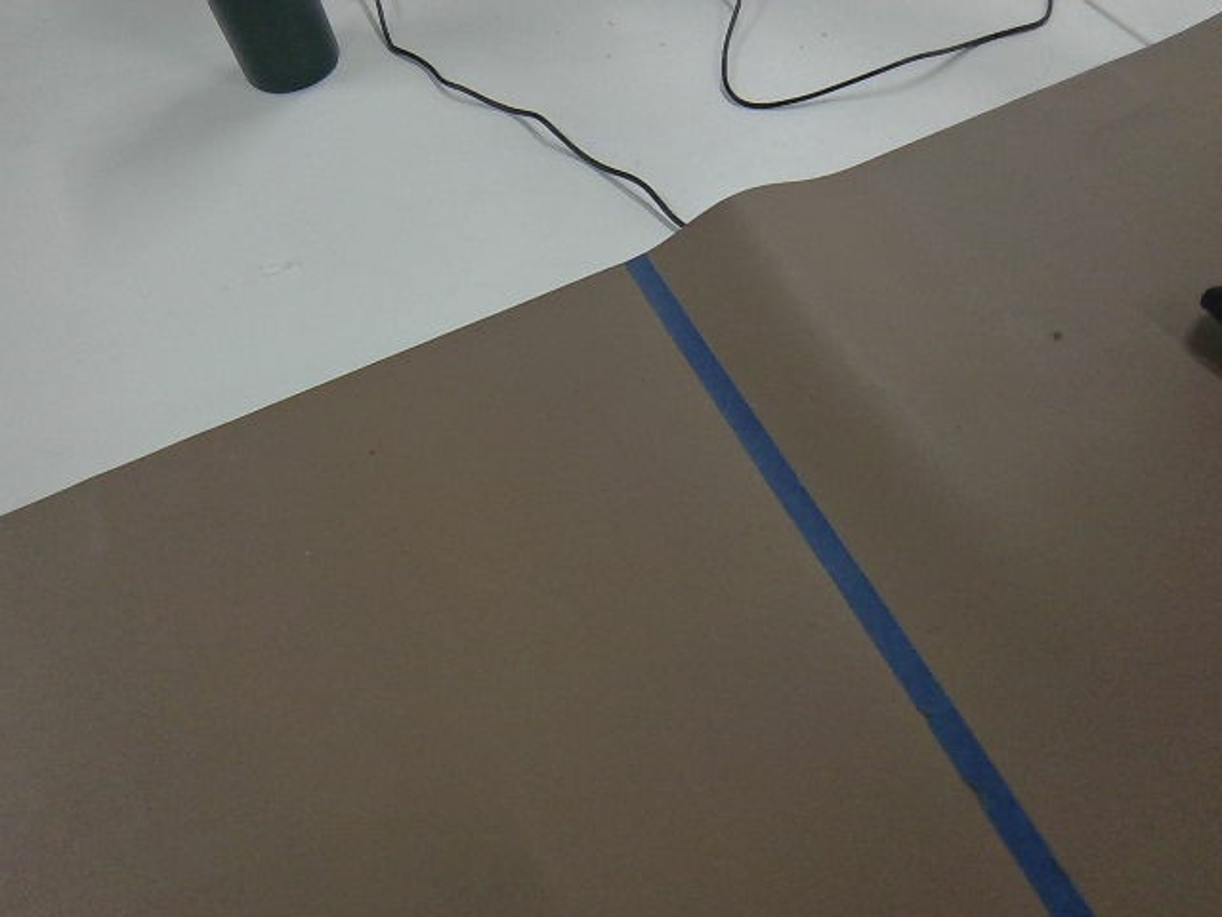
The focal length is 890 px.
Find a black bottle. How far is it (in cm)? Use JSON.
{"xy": [281, 39], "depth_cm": 60.8}
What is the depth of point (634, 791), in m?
0.262
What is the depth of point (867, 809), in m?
0.253
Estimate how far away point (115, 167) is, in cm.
61.0
